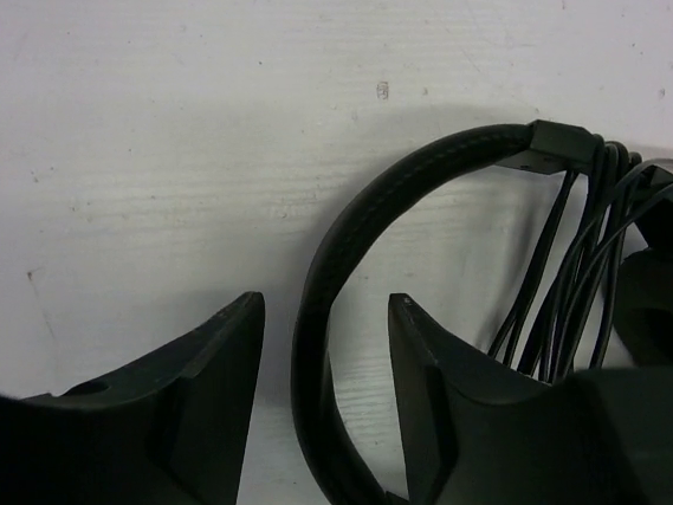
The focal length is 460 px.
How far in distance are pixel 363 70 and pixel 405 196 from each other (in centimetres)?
5.9

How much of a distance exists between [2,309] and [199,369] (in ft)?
0.345

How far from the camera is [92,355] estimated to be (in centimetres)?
15.7

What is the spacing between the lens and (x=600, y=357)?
17.1 centimetres

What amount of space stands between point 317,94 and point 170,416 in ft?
0.421

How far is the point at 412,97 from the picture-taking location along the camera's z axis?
17.5 cm

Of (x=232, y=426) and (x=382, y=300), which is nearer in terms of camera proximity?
(x=232, y=426)

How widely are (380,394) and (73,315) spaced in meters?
0.112

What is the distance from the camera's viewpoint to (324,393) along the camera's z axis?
5.75 inches

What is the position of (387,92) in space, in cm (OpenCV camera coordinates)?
(1.9, -6.0, 17.3)

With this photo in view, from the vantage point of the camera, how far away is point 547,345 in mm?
154

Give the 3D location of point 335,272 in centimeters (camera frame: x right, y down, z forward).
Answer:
(0.0, 0.6, 14.1)

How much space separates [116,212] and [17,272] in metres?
0.037

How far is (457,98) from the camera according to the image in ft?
0.584

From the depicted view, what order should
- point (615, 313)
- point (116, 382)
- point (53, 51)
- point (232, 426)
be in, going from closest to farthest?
1. point (116, 382)
2. point (232, 426)
3. point (53, 51)
4. point (615, 313)

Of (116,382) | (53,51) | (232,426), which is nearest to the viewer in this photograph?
(116,382)

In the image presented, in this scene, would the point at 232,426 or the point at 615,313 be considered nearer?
the point at 232,426

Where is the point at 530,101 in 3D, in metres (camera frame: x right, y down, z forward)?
(0.078, -0.061, 0.184)

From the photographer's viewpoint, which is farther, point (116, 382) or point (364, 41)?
point (364, 41)

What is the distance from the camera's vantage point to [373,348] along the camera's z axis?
0.175 m

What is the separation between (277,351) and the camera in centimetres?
16.9

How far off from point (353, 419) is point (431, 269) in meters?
0.064

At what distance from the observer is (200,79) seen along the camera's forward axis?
0.526ft
